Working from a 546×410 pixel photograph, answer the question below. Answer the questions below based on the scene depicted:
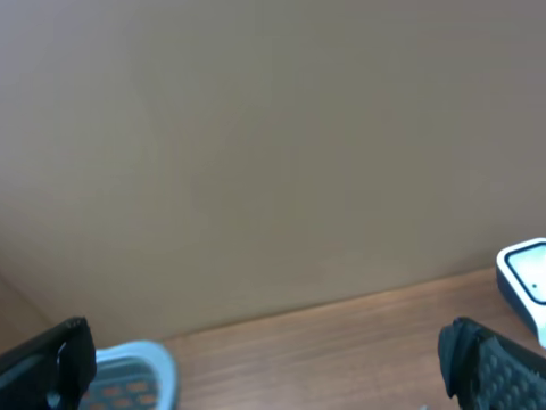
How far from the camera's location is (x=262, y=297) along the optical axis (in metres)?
0.694

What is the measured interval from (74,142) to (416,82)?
0.477 metres

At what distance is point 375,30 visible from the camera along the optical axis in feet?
1.428

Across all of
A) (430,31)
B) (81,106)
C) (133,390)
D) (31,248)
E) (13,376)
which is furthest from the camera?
(31,248)

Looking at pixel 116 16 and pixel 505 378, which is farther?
pixel 116 16

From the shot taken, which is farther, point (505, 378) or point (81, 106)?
point (81, 106)

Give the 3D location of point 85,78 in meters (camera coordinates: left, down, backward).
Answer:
(0.244, -0.165, -0.478)

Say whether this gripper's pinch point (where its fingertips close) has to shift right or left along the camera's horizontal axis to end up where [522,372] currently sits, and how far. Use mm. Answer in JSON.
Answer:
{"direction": "right", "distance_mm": 48}

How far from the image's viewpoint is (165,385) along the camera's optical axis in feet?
1.101

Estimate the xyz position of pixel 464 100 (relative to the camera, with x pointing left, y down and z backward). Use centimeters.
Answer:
(-24.9, -13.5, -47.7)

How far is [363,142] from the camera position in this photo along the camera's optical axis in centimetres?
51.4

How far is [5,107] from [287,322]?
1.870 feet

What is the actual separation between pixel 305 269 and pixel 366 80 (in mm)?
333

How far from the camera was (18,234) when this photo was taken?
629 millimetres

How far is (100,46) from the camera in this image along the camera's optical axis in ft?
1.500

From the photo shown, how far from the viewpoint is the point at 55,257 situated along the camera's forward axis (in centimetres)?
65.7

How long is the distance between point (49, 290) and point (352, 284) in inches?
22.69

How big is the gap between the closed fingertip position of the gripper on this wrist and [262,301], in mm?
623

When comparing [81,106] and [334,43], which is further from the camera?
[81,106]

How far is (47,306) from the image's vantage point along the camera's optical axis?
2.405 feet

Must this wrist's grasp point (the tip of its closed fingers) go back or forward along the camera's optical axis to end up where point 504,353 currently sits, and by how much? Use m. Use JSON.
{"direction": "back", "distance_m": 0.021}

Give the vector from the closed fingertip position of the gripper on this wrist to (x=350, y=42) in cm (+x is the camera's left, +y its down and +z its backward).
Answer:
(-9.5, -22.9, -34.8)

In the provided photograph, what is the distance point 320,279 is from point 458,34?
1.403ft

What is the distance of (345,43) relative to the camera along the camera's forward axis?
1.457ft

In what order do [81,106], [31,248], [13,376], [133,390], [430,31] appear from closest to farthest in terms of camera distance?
[13,376], [133,390], [430,31], [81,106], [31,248]

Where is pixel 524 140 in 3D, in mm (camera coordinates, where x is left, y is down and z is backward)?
(-348, -89, -505)

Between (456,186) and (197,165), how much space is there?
38.6cm
